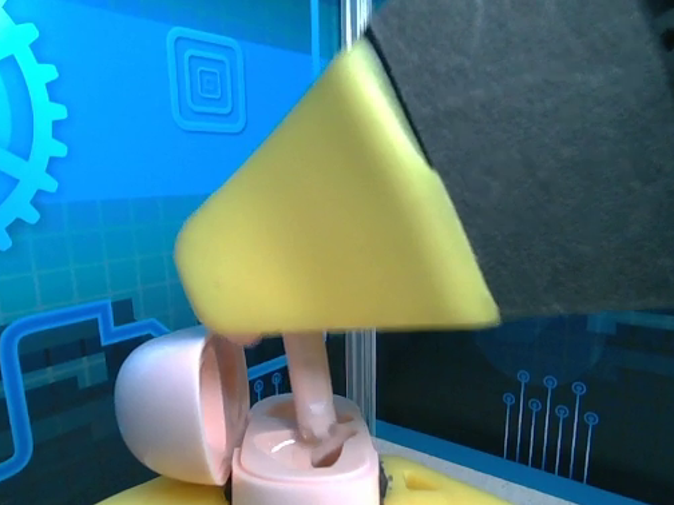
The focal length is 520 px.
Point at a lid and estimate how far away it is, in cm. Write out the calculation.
Location: (181, 396)
Opposite edges: (117, 385), (247, 417)
Span in the image = √((247 − 117)² + (417 − 385)²) = 134 px
Real span ≈ 2.0 cm
Depth = focal length × real span / span in the image = 520 × 2.0 / 134 = 7.8 cm
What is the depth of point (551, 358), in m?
0.71
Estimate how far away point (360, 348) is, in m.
0.90
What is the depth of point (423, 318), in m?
0.06
